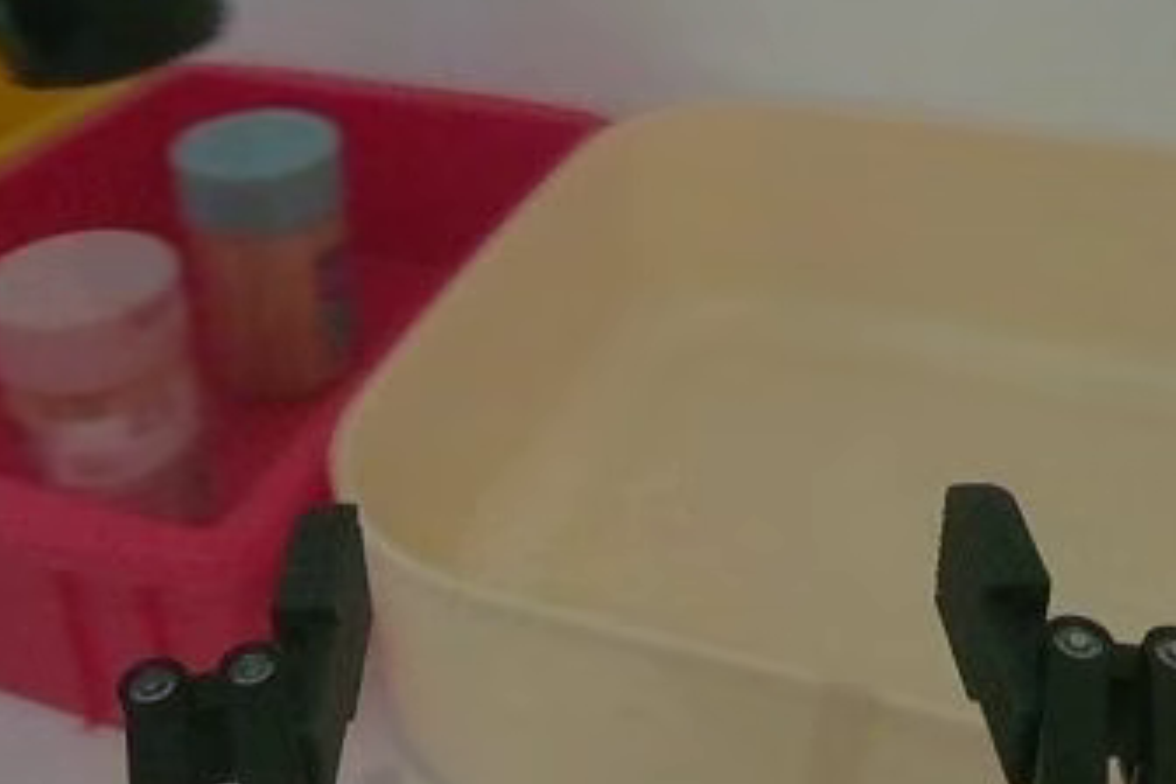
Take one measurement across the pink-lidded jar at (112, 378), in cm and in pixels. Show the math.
Real span ≈ 4.4 cm
Edge pixels: (6, 394), (190, 368)
Span in the image = √((190 - 6)² + (394 - 368)²) = 186 px
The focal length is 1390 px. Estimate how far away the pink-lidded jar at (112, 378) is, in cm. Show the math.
Distance = focal length · real span / span in the image = 1390 · 4.4 / 186 = 32.9 cm
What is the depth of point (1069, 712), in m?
0.14
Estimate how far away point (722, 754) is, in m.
0.25
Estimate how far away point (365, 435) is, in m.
0.30
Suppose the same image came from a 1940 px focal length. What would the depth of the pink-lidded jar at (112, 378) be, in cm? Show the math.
Distance = focal length · real span / span in the image = 1940 · 4.4 / 186 = 45.9 cm
